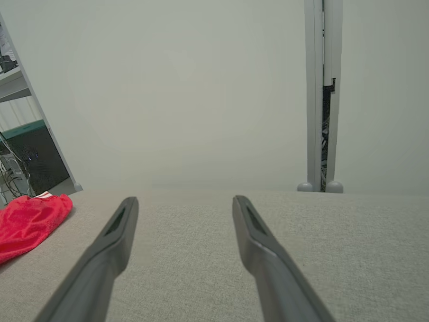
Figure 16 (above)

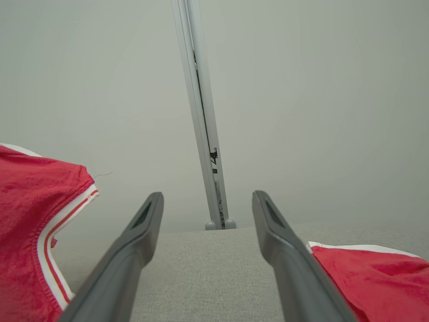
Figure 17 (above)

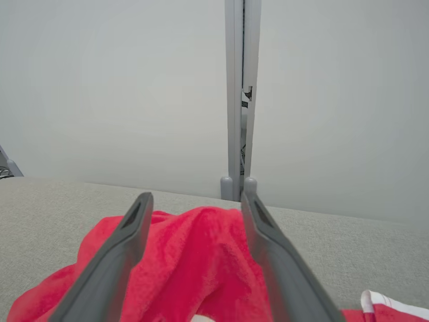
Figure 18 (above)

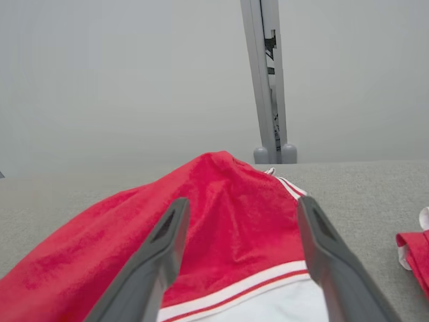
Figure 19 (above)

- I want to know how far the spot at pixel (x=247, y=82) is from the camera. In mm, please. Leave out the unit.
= 597
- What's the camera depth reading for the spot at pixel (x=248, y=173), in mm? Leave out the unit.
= 254
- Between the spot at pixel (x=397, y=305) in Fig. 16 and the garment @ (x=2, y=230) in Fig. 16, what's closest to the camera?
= spot at pixel (x=397, y=305) in Fig. 16
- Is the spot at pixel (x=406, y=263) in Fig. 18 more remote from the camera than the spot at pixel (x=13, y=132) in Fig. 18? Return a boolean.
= false
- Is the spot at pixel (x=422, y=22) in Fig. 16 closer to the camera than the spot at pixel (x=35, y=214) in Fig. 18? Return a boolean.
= false
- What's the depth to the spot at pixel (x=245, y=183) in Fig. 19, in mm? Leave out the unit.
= 249
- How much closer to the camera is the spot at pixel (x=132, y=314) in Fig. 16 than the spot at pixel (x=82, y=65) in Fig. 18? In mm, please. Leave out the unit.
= 382
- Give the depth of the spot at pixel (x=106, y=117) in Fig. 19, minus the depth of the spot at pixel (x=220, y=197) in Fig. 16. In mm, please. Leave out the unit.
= 322
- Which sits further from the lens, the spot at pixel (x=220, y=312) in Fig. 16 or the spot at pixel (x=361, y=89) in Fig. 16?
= spot at pixel (x=361, y=89) in Fig. 16
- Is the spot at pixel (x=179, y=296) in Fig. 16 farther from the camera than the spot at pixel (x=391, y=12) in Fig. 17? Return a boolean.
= false
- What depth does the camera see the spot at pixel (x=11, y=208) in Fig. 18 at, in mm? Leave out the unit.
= 392
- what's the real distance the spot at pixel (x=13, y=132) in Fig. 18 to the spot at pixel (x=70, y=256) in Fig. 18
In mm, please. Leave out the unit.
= 798
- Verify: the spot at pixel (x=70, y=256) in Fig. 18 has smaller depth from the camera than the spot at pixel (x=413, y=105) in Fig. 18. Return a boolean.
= true
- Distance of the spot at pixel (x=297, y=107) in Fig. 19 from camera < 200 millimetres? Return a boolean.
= false
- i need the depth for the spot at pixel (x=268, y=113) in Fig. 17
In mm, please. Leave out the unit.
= 671
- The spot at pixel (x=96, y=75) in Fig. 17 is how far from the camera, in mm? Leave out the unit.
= 680
